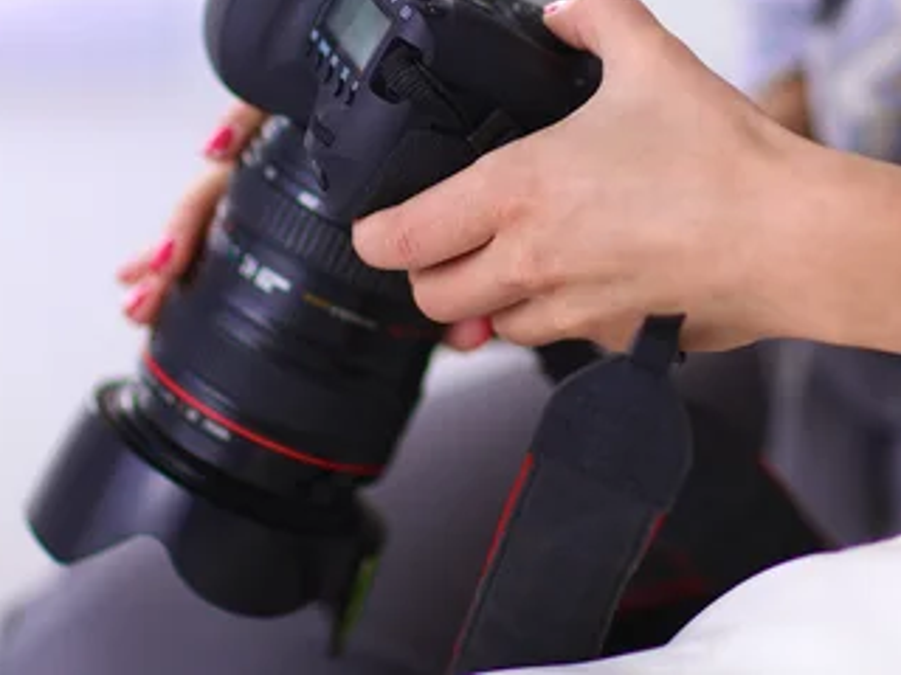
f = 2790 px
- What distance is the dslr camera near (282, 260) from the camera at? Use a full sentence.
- Relative to the camera, the dslr camera near (282, 260) sits at a depth of 88.7cm.
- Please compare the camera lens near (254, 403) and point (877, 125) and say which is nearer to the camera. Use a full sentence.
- Between the camera lens near (254, 403) and point (877, 125), the one more in the foreground is the camera lens near (254, 403).
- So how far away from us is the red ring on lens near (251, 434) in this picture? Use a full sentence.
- Measured from the camera, the red ring on lens near (251, 434) is 89.6cm away.
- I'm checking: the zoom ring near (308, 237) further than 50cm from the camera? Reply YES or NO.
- YES
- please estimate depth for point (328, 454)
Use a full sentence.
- Along the camera's viewing axis, point (328, 454) is 90.3cm out.
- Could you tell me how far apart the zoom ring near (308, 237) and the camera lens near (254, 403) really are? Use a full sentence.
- The 3D distance between the zoom ring near (308, 237) and the camera lens near (254, 403) comes to 5.9cm.
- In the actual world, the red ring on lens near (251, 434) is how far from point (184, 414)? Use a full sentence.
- Measured in 3D, the distance from the red ring on lens near (251, 434) to point (184, 414) is 2.6cm.
